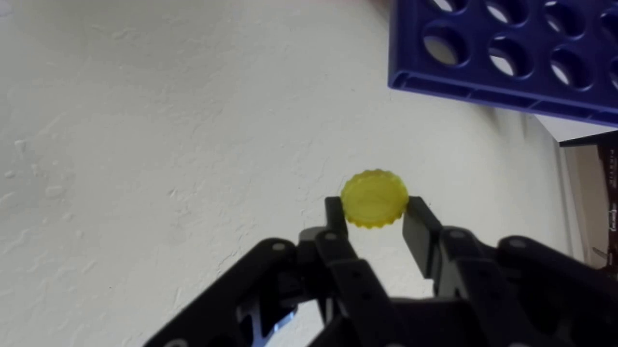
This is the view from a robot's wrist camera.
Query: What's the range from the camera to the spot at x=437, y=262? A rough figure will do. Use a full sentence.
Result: The estimated depth of the spot at x=437, y=262 from the camera is 0.13 m.
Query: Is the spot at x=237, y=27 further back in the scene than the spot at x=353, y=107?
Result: Nope
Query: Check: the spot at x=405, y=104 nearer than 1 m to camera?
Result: Yep
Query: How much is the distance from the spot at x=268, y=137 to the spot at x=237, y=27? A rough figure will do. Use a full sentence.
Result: Measured in 3D, the distance from the spot at x=268, y=137 to the spot at x=237, y=27 is 0.09 m.
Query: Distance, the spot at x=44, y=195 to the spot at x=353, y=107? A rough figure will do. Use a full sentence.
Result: The distance separating the spot at x=44, y=195 and the spot at x=353, y=107 is roughly 0.29 m.
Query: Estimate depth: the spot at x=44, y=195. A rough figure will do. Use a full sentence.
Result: The spot at x=44, y=195 sits 0.18 m from the camera.
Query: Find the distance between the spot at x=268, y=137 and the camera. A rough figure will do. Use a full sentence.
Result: The spot at x=268, y=137 has a depth from the camera of 0.30 m.
